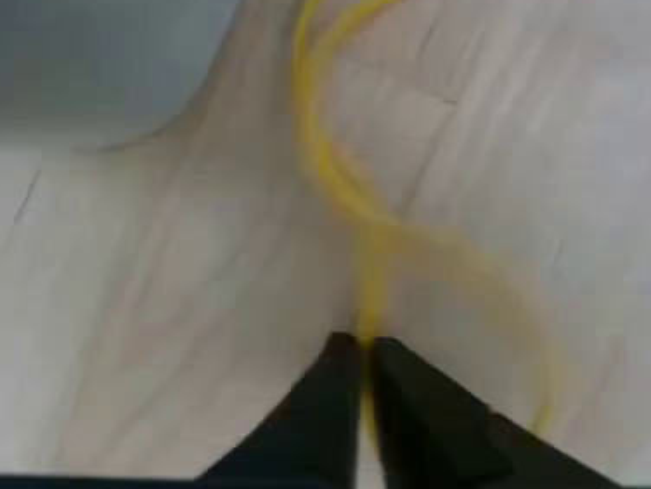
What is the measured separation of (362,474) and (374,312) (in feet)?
0.098

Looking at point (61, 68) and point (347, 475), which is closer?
point (347, 475)

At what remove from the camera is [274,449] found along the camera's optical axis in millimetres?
62

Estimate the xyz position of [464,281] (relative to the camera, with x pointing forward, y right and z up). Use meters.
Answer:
(0.098, 0.024, -0.006)

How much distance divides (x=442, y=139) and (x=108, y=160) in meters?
0.056

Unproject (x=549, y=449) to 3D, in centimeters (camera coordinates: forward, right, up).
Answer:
(6.4, 2.6, -2.3)

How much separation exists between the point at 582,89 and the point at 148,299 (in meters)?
0.081

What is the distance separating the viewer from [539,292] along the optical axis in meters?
0.098

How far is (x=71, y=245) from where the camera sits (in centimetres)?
9.4

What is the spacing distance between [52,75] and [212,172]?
31 millimetres

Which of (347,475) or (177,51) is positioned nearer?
(347,475)

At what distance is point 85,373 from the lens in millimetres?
96

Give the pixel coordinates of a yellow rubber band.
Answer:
[307, 111]

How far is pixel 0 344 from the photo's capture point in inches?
3.75

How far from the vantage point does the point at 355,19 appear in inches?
3.67

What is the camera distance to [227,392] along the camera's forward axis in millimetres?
98

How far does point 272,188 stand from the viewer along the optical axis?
95 millimetres
